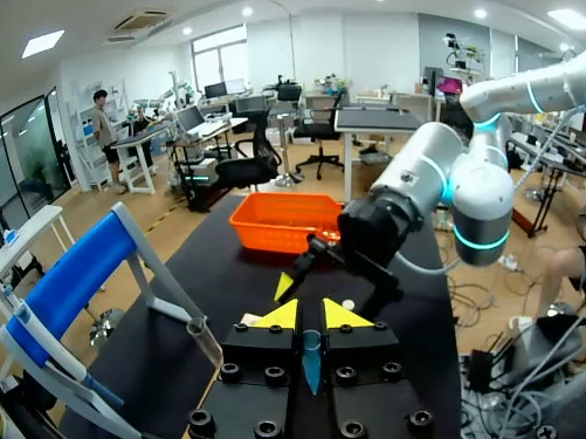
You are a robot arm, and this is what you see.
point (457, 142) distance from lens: 332 mm
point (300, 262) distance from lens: 320 mm
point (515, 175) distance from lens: 2443 mm
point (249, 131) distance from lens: 4908 mm
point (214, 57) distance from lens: 4981 mm
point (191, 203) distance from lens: 2416 mm
